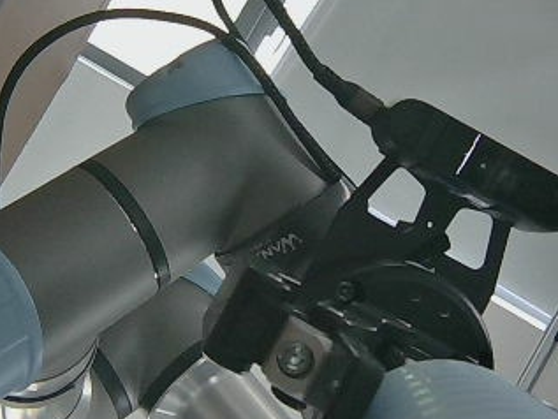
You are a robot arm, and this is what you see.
How far into the scene is the surface at 127,183, counting from the camera?
around 39.8 cm
How far into the scene is the surface at 315,178, counting from the camera?
around 42.4 cm
How far into the scene is the surface at 208,247, counting from the camera?
around 42.3 cm
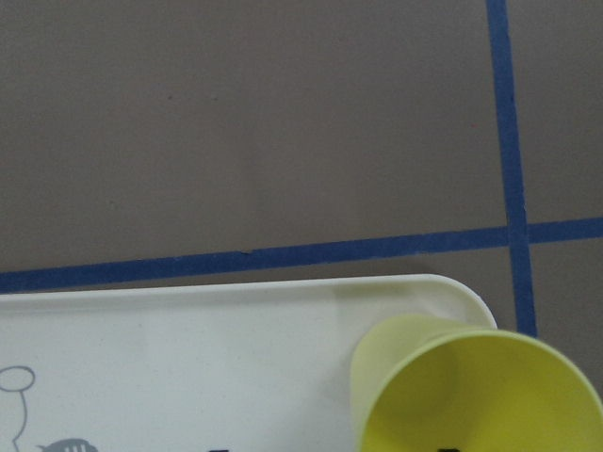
How far into the scene is the surface at 40,71, counting from the camera?
around 20.9 cm
How far into the scene is the surface at 77,419, counting from the camera?
around 20.6 cm
How far into the scene is the surface at 517,27, counting from the camera?
around 21.6 cm
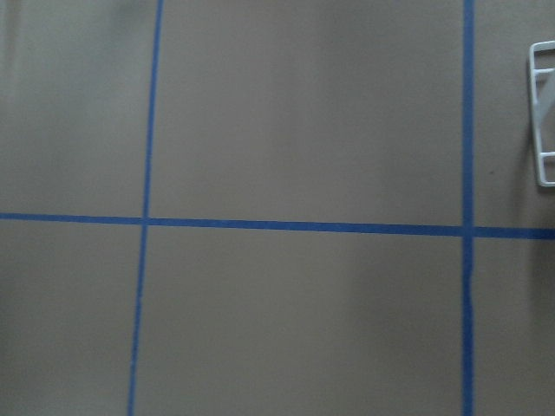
How far into the scene is the surface at 293,82, counting from the camera?
around 47.2 cm
How far into the scene is the surface at 313,361, counting from the camera?
around 42.5 cm
How far into the scene is the surface at 94,23, counting from the camera?
around 62.0 cm
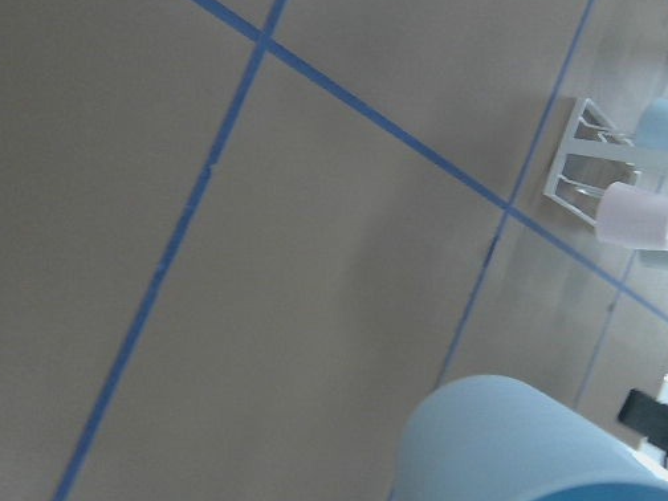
How far into the scene is the surface at 574,268, counting from the camera?
around 88.1 cm
How far into the scene is the surface at 556,220, counting from the camera?
around 81.2 cm
How far into the scene is the surface at 541,312, counting from the camera?
around 84.6 cm
